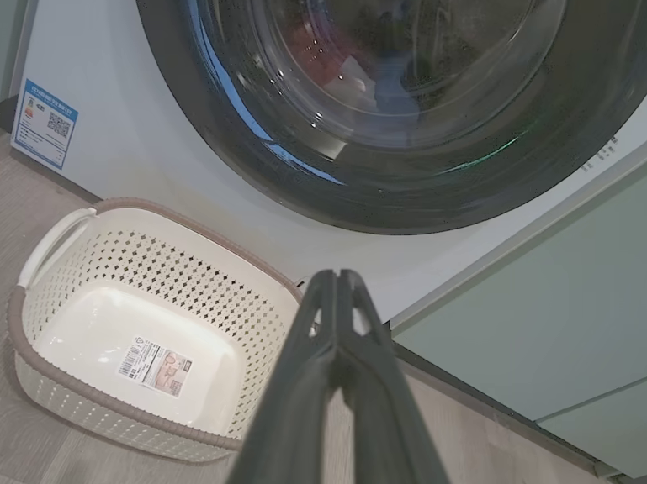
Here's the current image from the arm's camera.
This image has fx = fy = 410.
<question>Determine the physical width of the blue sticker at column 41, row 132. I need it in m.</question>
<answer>Looks like 0.076 metres.</answer>
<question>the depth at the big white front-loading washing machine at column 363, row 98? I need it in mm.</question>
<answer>Roughly 466 millimetres.</answer>
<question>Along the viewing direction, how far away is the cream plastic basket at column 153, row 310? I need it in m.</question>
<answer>Maybe 0.567 metres.</answer>
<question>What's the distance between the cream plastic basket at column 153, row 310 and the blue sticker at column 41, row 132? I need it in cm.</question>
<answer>Straight line: 27.9 centimetres.</answer>
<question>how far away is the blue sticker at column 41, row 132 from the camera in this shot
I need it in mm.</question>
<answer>537 millimetres.</answer>
